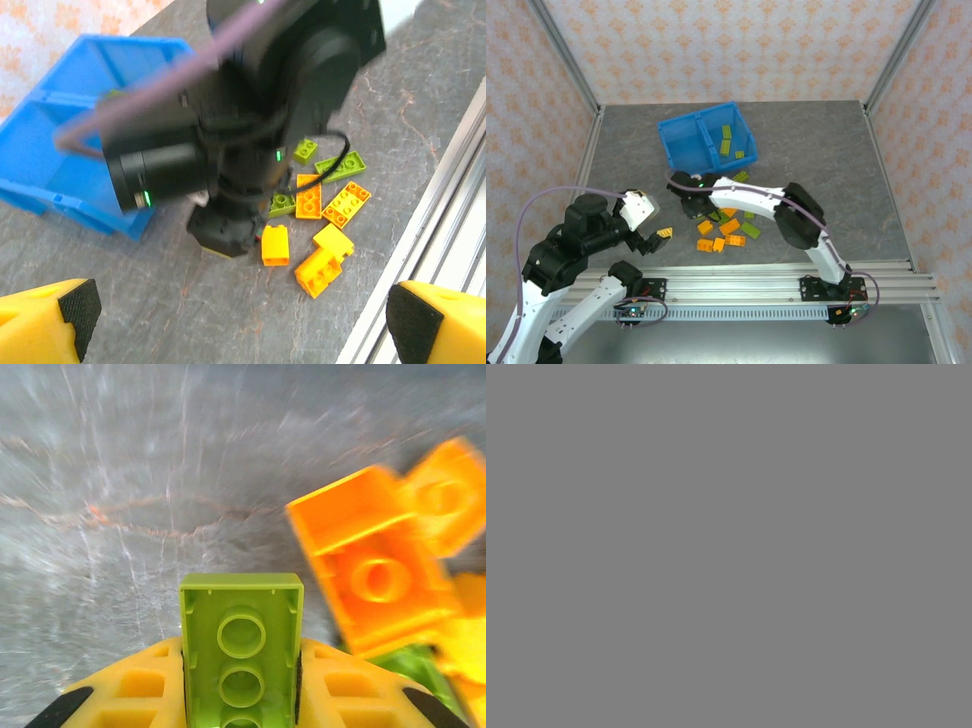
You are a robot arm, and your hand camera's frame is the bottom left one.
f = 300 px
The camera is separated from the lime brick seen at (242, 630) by 0.08 metres.
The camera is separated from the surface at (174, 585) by 0.14 metres.
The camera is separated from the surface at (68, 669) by 0.15 metres.
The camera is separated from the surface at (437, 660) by 0.12 metres.
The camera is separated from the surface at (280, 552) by 0.13 metres.
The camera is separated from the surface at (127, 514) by 0.13 metres.
